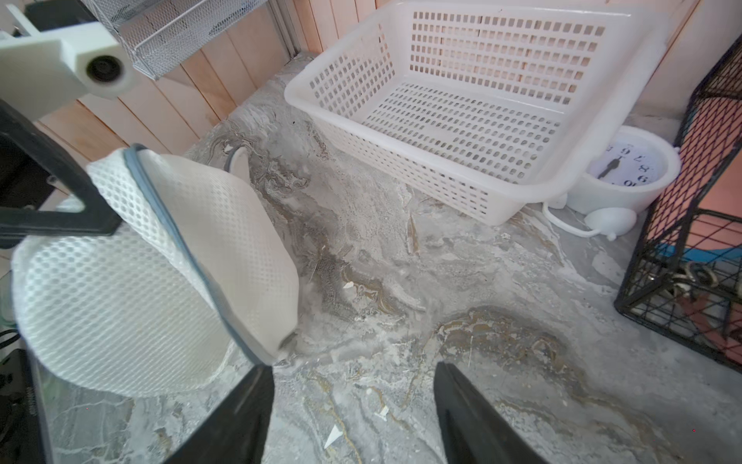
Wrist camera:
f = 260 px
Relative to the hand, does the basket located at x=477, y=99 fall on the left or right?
Right

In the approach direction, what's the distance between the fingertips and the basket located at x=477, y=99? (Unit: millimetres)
382 millimetres

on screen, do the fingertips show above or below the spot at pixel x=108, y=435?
Above

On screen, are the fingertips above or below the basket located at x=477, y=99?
Below

